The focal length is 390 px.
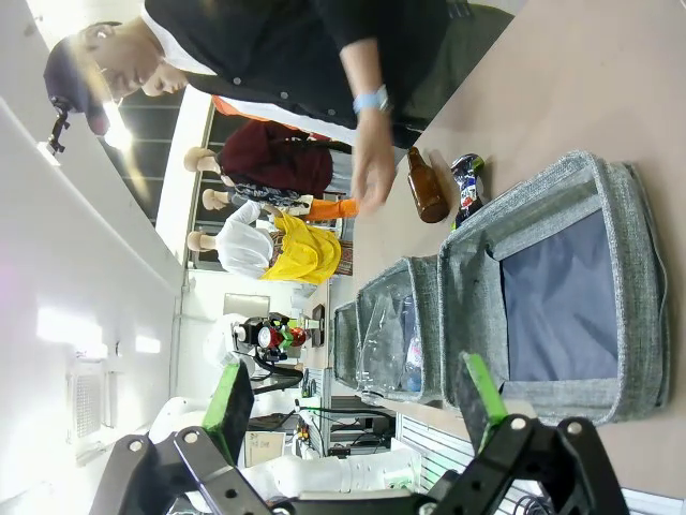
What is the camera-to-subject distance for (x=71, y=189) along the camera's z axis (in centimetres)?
233.3

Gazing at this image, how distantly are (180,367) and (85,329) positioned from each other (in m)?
3.20

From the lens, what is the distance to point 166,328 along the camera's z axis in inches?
201.37

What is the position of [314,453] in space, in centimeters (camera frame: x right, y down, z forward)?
(-20.6, 129.9, 246.1)

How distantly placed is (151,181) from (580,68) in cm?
651.3

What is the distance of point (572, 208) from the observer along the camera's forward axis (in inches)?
13.65

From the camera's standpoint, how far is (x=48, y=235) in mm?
2074

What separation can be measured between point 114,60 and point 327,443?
2.33 m

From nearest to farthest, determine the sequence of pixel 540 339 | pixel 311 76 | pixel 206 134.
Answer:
1. pixel 540 339
2. pixel 311 76
3. pixel 206 134

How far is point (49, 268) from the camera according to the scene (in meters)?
2.11

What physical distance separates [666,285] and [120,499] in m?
0.34

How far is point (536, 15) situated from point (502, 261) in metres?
0.35

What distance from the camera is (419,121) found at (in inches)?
32.08

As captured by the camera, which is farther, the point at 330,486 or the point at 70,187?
the point at 70,187

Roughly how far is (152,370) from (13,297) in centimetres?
297.0

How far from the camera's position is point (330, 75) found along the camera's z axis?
2.280 feet

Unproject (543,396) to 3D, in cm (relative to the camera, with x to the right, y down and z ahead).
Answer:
(22.3, 14.6, 37.5)

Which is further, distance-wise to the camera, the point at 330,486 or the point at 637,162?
the point at 330,486

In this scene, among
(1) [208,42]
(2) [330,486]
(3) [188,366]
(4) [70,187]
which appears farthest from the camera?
(3) [188,366]

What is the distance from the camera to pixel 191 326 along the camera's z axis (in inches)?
230.66

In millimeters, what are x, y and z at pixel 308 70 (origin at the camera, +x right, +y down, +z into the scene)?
(-70, -378, 682)

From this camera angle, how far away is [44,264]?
6.652ft

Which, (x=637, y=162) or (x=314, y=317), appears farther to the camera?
(x=314, y=317)
